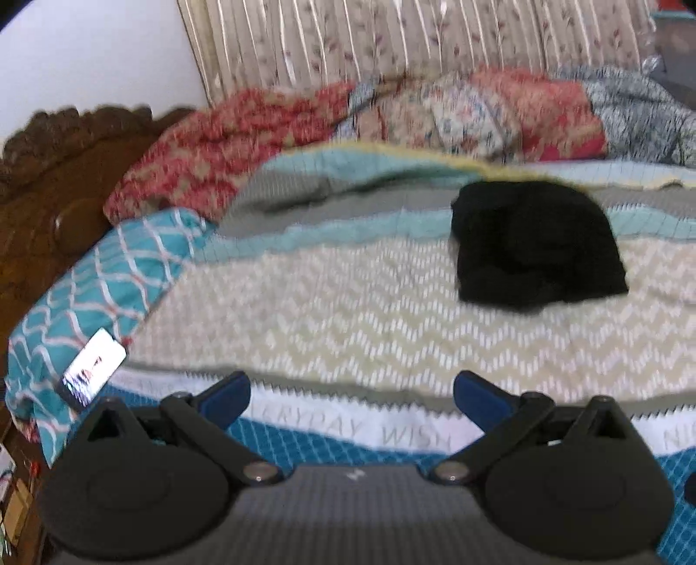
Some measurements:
What distance separates the leaf-print curtain located at (391, 38) from the camera? Use mm. Leave out the unit.
949
Is the teal pillow located at (100, 283) in front of the bedspread located at (370, 312), as seen from the camera?
nope
depth from camera for the lit phone located at (93, 370)
Use mm. Leave out the unit.
411
Which one is farther, camera-wise: the point at (132, 311) or the point at (362, 415)?
point at (132, 311)
Estimate the distance that separates the lit phone located at (93, 370) and the point at (411, 140). Use mm. Leave out the unit.
762
Camera-to-point at (563, 324) range? Use mm. Leave out the unit.
286
